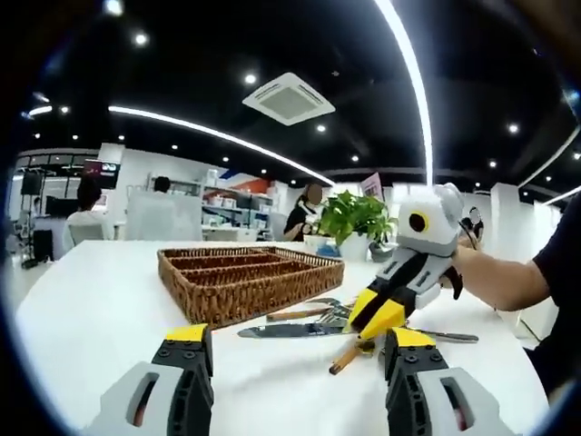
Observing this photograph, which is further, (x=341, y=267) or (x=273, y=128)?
(x=273, y=128)

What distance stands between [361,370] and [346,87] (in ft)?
8.770

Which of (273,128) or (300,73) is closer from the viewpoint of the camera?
(300,73)

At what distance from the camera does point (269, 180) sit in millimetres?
5355

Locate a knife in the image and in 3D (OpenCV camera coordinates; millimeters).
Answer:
(289, 330), at (-13, 110, 204)

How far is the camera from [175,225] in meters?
0.885

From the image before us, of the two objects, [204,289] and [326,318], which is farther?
[326,318]

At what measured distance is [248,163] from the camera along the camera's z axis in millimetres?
4752

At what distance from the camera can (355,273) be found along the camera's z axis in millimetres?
544

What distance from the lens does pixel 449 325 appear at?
0.668ft

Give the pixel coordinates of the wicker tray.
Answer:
[248, 280]

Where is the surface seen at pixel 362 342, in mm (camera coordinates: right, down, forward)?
(66, 115, 174)

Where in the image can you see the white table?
[100, 309]

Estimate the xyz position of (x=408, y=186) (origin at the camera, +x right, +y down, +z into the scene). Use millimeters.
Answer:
(2800, -1273, 4323)

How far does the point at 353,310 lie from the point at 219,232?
3026mm

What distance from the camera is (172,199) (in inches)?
34.58

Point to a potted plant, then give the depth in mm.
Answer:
(356, 221), 786 mm

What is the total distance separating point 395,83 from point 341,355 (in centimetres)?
264.0

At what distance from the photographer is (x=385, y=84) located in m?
1.630

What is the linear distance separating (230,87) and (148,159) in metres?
2.743

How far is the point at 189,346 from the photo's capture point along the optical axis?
0.238 ft
